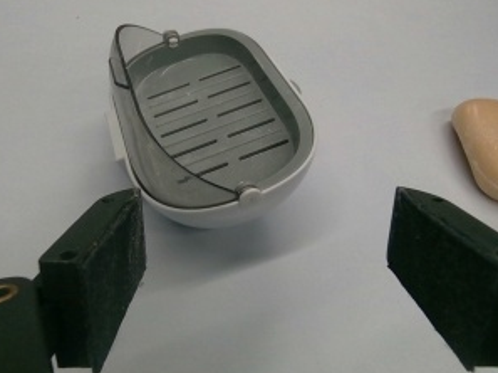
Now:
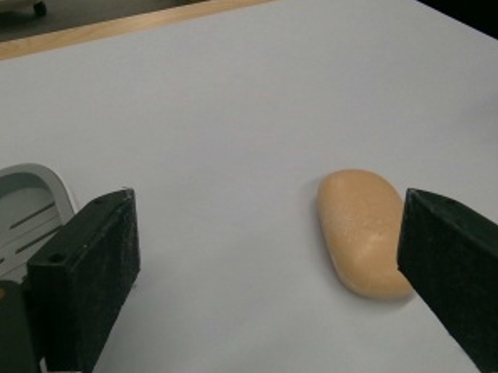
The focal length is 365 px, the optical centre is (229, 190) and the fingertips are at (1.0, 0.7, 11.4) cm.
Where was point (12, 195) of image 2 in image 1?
[199, 57]
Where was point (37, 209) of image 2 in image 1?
[224, 68]
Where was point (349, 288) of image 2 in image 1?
[489, 194]
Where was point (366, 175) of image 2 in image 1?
out of view
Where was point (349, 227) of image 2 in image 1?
[489, 142]
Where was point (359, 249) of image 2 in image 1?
out of view
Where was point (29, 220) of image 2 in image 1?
[216, 76]
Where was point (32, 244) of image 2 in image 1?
[222, 93]
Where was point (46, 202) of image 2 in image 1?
[231, 64]
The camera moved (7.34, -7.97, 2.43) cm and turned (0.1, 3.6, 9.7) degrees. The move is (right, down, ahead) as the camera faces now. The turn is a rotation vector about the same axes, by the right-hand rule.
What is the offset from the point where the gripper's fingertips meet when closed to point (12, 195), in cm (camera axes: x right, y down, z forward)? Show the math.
Match in image 1: (199, 57)
Lens distortion: small
Corrected for the turn = (199, 57) rotated by (-0.1, -3.6, -9.7) degrees = (154, 65)
Shift in x = 154 − 12 = 142 px
Pixels from centre = 154 − 229 = -75 px
Depth = (focal length × move right − pixels from centre × move ahead) ÷ shift = (365 × 7.34 − (-75) × 2.43) ÷ 142 = (2679.1 − (-182.25)) ÷ 142 = 2861.35 ÷ 142 = 20.2 cm
Right of the camera ≈ -12.2 cm
Down from the camera ≈ 0.3 cm
From the fingertips = (right, down, depth) − fingertips = (-12.2, 0.3, 20.2) − (1.0, 0.7, 11.4) = (-13.2, -0.4, 8.8) cm
Between the fingers? no
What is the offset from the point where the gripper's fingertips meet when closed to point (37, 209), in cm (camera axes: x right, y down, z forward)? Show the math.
Match in image 1: (224, 68)
Lens distortion: small
Corrected for the turn = (224, 68) rotated by (-0.1, -3.6, -9.7) degrees = (181, 73)
Shift in x = 181 − 37 = 144 px
Pixels from centre = 181 − 229 = -48 px
Depth = (focal length × move right − pixels from centre × move ahead) ÷ shift = (365 × 7.34 − (-48) × 2.43) ÷ 144 = (2679.1 − (-116.64)) ÷ 144 = 2795.74 ÷ 144 = 19.4 cm
Right of the camera = (x − centre x) × depth ÷ focal length = (37 − 229) × 19.4 ÷ 365 = -10.2 cm
Down from the camera = (y − centre y) × depth ÷ focal length = (209 − 190) × 19.4 ÷ 365 = 1.0 cm
From the fingertips = (right, down, depth) − fingertips = (-10.2, 1.0, 19.4) − (1.0, 0.7, 11.4) = (-11.2, 0.3, 8.0) cm
Between the fingers? no
